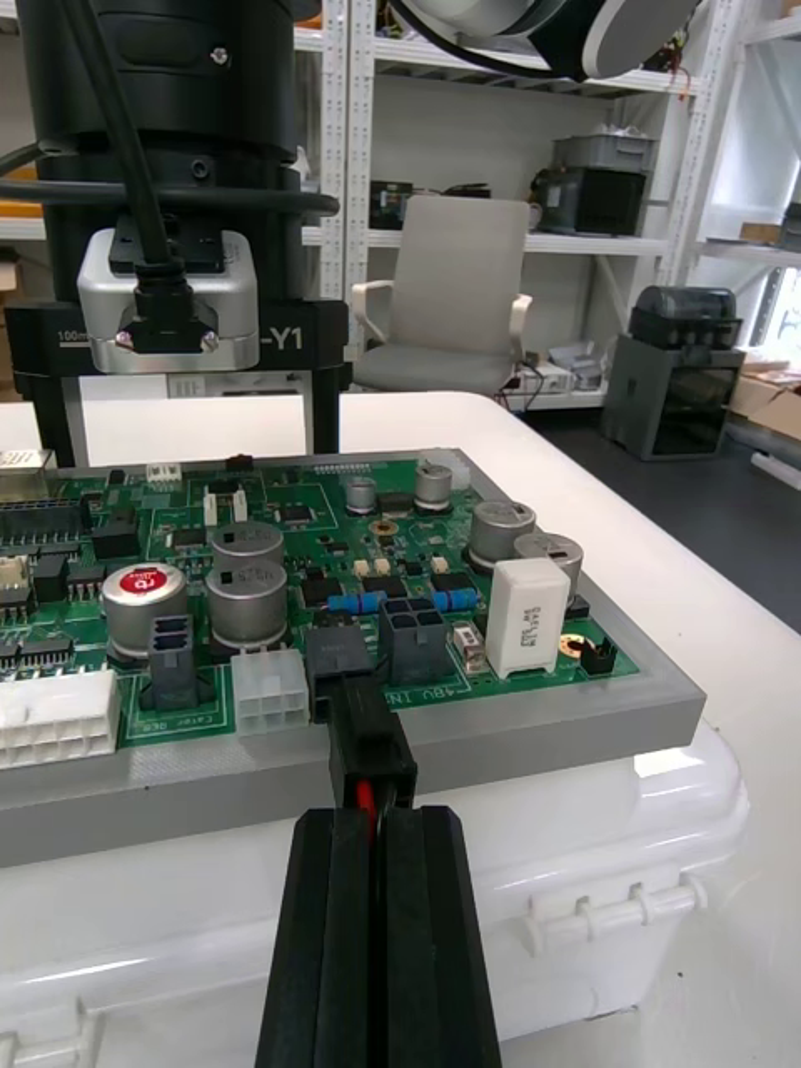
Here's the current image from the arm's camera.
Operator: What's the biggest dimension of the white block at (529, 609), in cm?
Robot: Estimated 2.5 cm.
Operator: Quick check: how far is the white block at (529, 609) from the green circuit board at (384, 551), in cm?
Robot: Somewhere around 6.7 cm.
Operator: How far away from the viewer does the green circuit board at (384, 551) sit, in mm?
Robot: Approximately 197 mm.
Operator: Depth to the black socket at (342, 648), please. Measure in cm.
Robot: 13.5 cm from the camera.
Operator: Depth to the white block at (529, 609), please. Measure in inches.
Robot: That's 5.5 in.
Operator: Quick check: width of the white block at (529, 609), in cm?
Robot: 1.6 cm, roughly.
